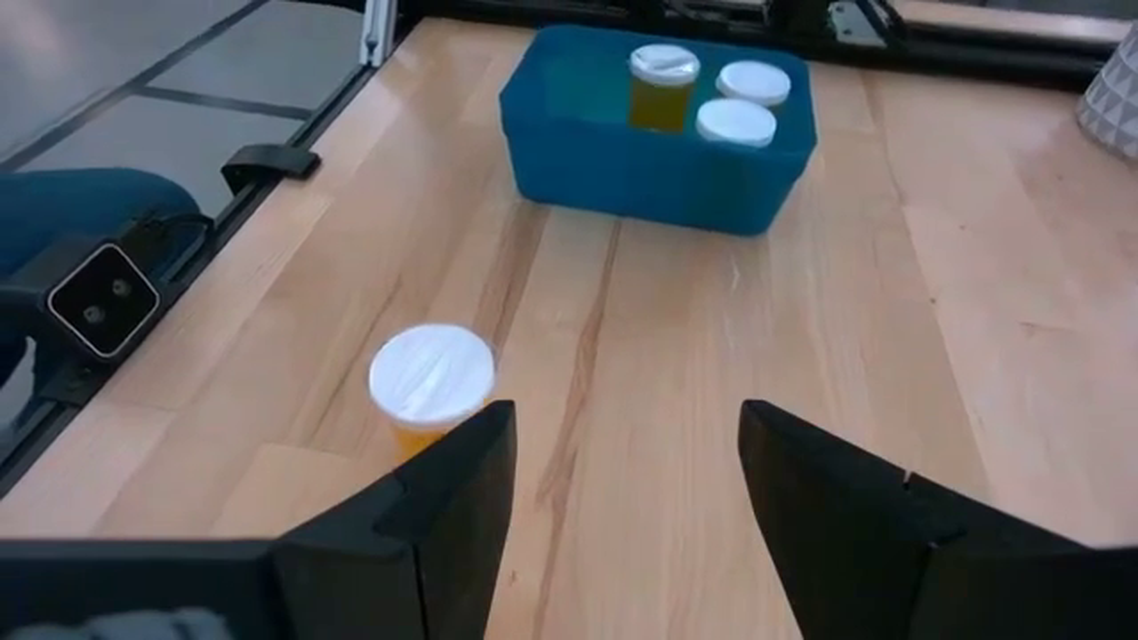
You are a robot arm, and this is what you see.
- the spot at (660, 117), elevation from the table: 4 centimeters
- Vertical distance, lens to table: 24 centimeters
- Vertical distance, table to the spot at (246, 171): 0 centimeters
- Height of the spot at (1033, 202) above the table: 0 centimeters
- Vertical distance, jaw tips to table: 14 centimeters
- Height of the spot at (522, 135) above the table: 5 centimeters
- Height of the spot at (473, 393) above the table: 6 centimeters
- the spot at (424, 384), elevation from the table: 7 centimeters
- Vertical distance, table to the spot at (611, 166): 4 centimeters
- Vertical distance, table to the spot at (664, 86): 6 centimeters
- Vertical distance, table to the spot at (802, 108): 7 centimeters
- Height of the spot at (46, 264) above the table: 5 centimeters
